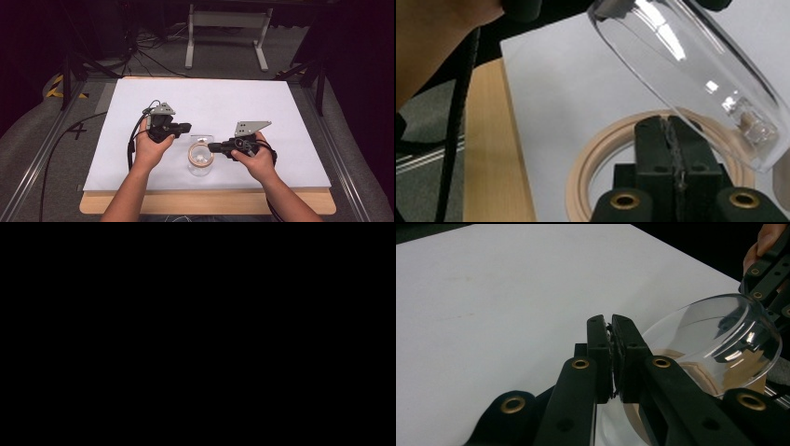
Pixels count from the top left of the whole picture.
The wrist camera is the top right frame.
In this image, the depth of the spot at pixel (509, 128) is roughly 13.7 in.
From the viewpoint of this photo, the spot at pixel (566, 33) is 17.0 in away.
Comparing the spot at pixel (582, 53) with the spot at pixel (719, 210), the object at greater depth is the spot at pixel (582, 53).
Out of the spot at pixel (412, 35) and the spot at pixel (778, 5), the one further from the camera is the spot at pixel (778, 5).
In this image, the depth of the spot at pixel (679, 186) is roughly 3.0 in.
